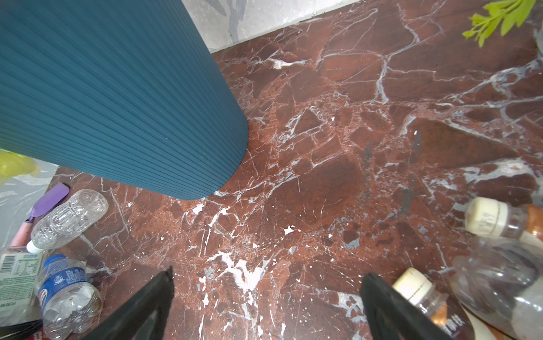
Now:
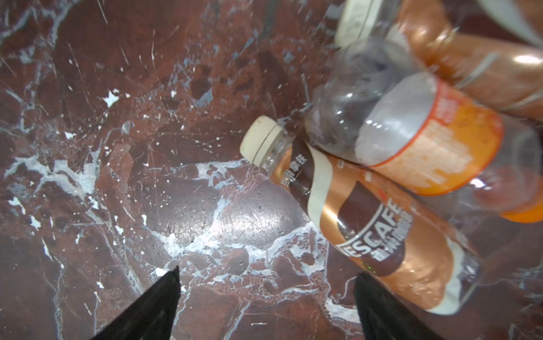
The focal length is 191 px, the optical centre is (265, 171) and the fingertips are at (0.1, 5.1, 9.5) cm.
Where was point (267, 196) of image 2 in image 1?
out of view
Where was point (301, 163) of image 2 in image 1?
[459, 324]
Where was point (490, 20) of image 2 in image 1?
out of view
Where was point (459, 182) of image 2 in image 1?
out of view
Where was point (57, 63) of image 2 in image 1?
[266, 206]
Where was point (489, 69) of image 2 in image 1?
out of view
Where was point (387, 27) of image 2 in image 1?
[519, 230]
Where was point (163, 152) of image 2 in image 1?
[314, 274]
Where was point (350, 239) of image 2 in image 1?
out of view
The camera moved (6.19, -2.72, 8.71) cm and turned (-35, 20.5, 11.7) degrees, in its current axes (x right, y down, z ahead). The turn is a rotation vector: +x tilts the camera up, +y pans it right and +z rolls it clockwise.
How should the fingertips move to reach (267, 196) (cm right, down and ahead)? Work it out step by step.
Same point in image 1: out of view, so can't triangulate
Estimated depth ≈ 16.8 cm
Right of the camera = (x − centre x) × depth / focal length = (267 − 265) × 16.8 / 191 = 0.2 cm
Down from the camera = (y − centre y) × depth / focal length = (196 − 171) × 16.8 / 191 = 2.2 cm
Offset = (right, down, depth) − fingertips = (0.2, 2.2, 16.8) − (0.1, 5.1, 9.5) = (0.1, -2.9, 7.3) cm
Between the fingers? no
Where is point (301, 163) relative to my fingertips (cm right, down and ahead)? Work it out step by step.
Same point in image 1: (459, 324)
Lens distortion: small
Corrected for the turn = (459, 324) rotated by (35, -20.5, -11.7) degrees = (343, 149)
Disparity in x = 343 − 301 = 42 px
Pixels from centre = 343 − 265 = 78 px
Depth = (focal length × move right − pixels from centre × move ahead) / disparity = (191 × 6.19 − 78 × 8.71) / 42 = (1182.29 − 679.38) / 42 = 502.91 / 42 = 12.0 cm
Right of the camera = (x − centre x) × depth / focal length = (301 − 265) × 12.0 / 191 = 2.3 cm
Down from the camera = (y − centre y) × depth / focal length = (163 − 171) × 12.0 / 191 = -0.5 cm
Offset = (right, down, depth) − fingertips = (2.3, -0.5, 12.0) − (0.1, 5.1, 9.5) = (2.2, -5.6, 2.5) cm
Between the fingers? no
